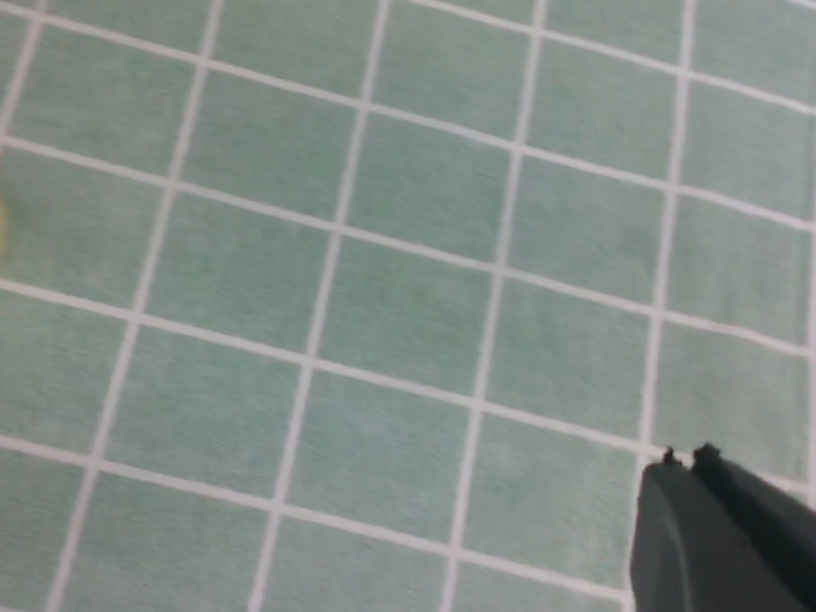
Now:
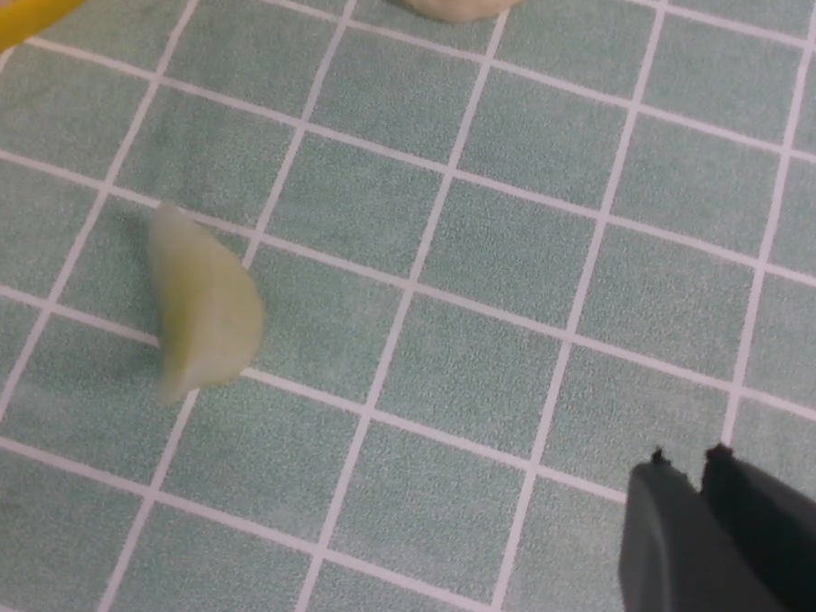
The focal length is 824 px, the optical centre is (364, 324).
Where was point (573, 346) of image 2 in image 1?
[342, 238]
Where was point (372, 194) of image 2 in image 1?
[125, 89]
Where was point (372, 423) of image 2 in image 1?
[142, 328]
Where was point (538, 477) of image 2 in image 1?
[317, 370]
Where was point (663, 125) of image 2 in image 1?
[421, 9]
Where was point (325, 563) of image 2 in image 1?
[100, 474]
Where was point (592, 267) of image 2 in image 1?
[355, 156]
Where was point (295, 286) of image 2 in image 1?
[47, 191]
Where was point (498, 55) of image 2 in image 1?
out of view
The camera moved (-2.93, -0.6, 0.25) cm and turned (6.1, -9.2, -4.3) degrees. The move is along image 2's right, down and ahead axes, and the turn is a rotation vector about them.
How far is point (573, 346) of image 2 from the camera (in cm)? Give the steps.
Match in image 1: (342, 238)
Lens distortion: small
With the camera's turn undone = (342, 238) rotated by (-6.1, 9.2, 4.3) degrees = (478, 329)
Disparity in x = 478 − 573 = -95 px
Pixels from centre = 478 − 364 = 114 px
Depth = (focal length × move right − pixels from centre × move ahead) / disparity = (824 × (-2.93) − 114 × 0.25) / (-95) = (-2414.32 − 28.5) / (-95) = -2442.82 / (-95) = 25.7 cm
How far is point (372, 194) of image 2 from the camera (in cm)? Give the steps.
Match in image 1: (125, 89)
Lens distortion: small
With the camera's turn undone = (125, 89) rotated by (-6.1, 9.2, 4.3) degrees = (281, 176)
Disparity in x = 281 − 372 = -91 px
Pixels from centre = 281 − 364 = -83 px
Depth = (focal length × move right − pixels from centre × move ahead) / disparity = (824 × (-2.93) − (-83) × 0.25) / (-91) = (-2414.32 − (-20.75)) / (-91) = -2393.57 / (-91) = 26.3 cm
